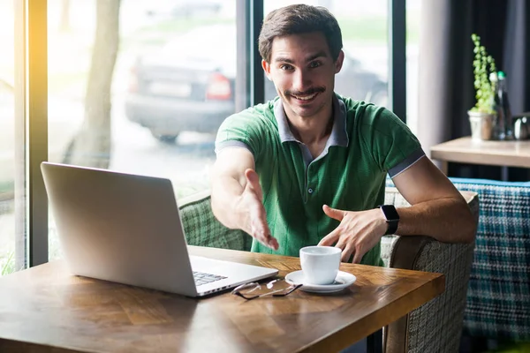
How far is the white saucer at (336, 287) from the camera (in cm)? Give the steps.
Edges: (284, 279), (356, 280)
Physical size: about 14.3 cm
Size in the image = sqrt((356 - 284)^2 + (280 - 279)^2) = 72 px
Focal length: about 810 px
Distance from the camera = focal length * physical size / size in the image = 810 * 14.3 / 72 = 160.9 cm
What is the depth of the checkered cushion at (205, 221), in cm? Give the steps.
Edges: (191, 196), (244, 250)
Physical size: about 22.8 cm
Size in the image = sqrt((244 - 191)^2 + (250 - 196)^2) = 76 px
Distance from the camera = focal length * physical size / size in the image = 810 * 22.8 / 76 = 243.0 cm
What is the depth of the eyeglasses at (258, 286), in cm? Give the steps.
Edges: (231, 293), (302, 285)
Physical size: about 14.2 cm
Size in the image = sqrt((302 - 231)^2 + (293 - 285)^2) = 71 px
Distance from the camera = focal length * physical size / size in the image = 810 * 14.2 / 71 = 162.0 cm
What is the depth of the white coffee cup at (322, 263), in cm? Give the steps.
Edges: (299, 260), (340, 260)
Physical size: about 8.1 cm
Size in the image = 340 - 299 = 41 px
Distance from the camera = focal length * physical size / size in the image = 810 * 8.1 / 41 = 160.0 cm
